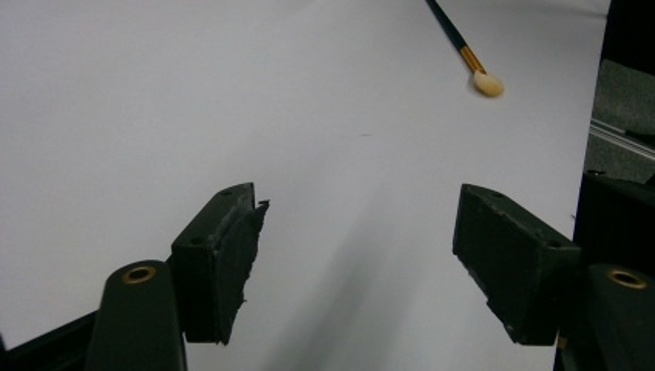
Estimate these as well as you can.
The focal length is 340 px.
Work out how far point (251, 67) is from the camera's viewpoint. Report lengths in meters. Answer in a sentence.
The distance between the lens and point (251, 67) is 0.252 m.
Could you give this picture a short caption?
Open gripper above a white tabletop
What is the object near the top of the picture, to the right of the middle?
It is a brush with a dark handle, a gold-coloured collar and a pale, rounded tip.
Relative to point (224, 243), how far back does point (535, 156) sit? Report lengths in meters. Answer in a sentence.
Relative to the camera, point (535, 156) is deeper than point (224, 243) by 0.151 m.
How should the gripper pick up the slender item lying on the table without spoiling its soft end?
Grip it gently by the dark handle and keep the jaws off the soft tip.
which is nearer, the brush at (465, 51) or point (119, 101)
Answer in a sentence.
Comparing the brush at (465, 51) with point (119, 101), the nearer to the camera is point (119, 101).
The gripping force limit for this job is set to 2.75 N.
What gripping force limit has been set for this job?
The gripping force limit is 2.75 N.
